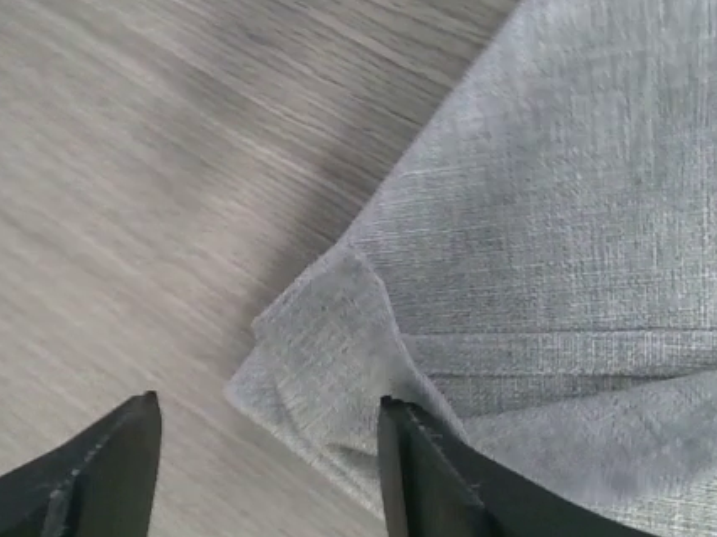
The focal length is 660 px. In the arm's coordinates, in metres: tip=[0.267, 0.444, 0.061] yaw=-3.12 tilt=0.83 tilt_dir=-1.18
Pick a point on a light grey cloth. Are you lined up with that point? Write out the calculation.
Light grey cloth: pixel (578, 273)
Spot straight below the gripper: (296, 404)
Offset right in the image ≈ 0.064 m
Offset up in the image ≈ 0.034 m
Image right, in the arm's axes = (cos(yaw), sin(yaw)) = (cos(-3.12), sin(-3.12)) = (-1.000, -0.022)
Image up, in the arm's axes = (-sin(yaw), cos(yaw)) = (0.022, -1.000)
Move = offset right × image right + offset up × image up = 0.064 × (-1.000, -0.022) + 0.034 × (0.022, -1.000) = (-0.063, -0.035) m
Goal = tip + move = (0.267, 0.444) + (-0.063, -0.035) = (0.204, 0.409) m
Distance to move = √((-0.063)² + (-0.035)²) = 0.072 m
Lined up (within 0.02 m)? 0.072 ≥ 0.02, so no
